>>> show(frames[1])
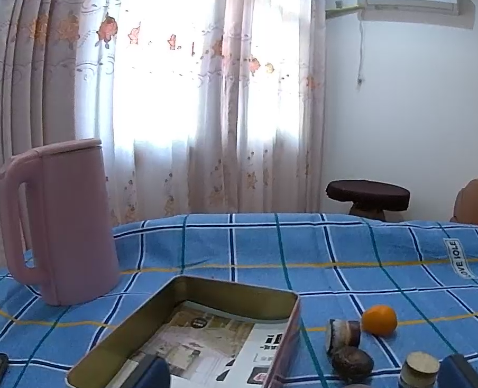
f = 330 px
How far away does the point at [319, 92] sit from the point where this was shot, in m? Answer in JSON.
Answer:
{"answer_m": 2.47}
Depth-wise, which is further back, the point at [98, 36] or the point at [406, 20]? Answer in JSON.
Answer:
{"answer": "point at [406, 20]"}
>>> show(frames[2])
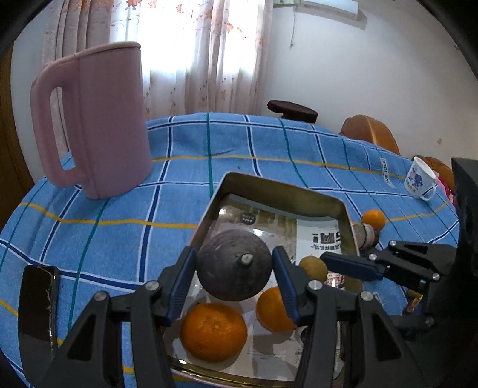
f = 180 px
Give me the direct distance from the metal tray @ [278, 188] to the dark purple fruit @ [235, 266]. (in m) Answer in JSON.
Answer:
{"answer_m": 0.14}
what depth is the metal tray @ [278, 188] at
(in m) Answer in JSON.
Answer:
{"answer_m": 0.21}
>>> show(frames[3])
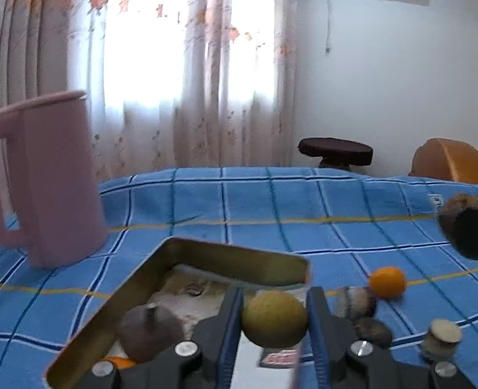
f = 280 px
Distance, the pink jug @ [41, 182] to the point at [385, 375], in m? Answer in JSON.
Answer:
{"answer_m": 0.36}
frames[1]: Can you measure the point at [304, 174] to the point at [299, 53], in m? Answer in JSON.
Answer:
{"answer_m": 0.93}
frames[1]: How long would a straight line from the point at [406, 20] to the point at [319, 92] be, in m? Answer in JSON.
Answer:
{"answer_m": 1.01}
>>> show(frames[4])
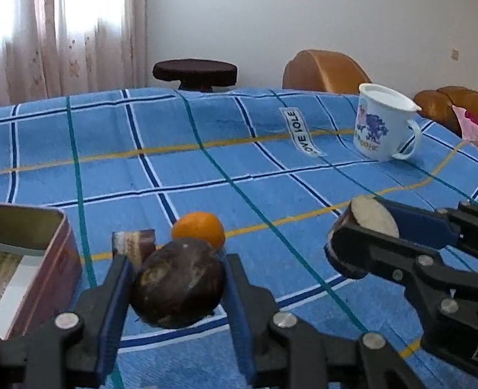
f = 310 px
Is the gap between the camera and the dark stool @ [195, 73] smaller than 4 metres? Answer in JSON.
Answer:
{"answer": true}
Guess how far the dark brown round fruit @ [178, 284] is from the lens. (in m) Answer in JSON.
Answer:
{"answer_m": 0.10}
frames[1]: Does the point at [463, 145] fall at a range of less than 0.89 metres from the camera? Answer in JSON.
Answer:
{"answer": false}
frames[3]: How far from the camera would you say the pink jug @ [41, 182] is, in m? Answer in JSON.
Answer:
{"answer_m": 0.28}
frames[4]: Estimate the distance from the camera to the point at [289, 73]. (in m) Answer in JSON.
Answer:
{"answer_m": 1.90}
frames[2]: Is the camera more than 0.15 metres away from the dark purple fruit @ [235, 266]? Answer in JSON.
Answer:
{"answer": false}
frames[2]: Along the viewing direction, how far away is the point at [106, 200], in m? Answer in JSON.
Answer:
{"answer_m": 0.22}
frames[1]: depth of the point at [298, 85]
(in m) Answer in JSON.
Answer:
{"answer_m": 2.26}
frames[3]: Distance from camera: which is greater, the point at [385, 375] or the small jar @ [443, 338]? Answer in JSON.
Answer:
{"answer": "small jar @ [443, 338]"}
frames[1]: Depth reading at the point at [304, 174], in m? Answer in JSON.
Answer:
{"answer_m": 2.42}
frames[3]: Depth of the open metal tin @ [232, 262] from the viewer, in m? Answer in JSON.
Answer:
{"answer_m": 0.28}
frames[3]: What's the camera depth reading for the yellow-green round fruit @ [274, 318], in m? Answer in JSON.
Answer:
{"answer_m": 0.10}
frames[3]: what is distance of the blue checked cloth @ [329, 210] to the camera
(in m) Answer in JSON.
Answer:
{"answer_m": 0.42}
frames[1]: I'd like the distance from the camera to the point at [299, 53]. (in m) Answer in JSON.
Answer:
{"answer_m": 2.19}
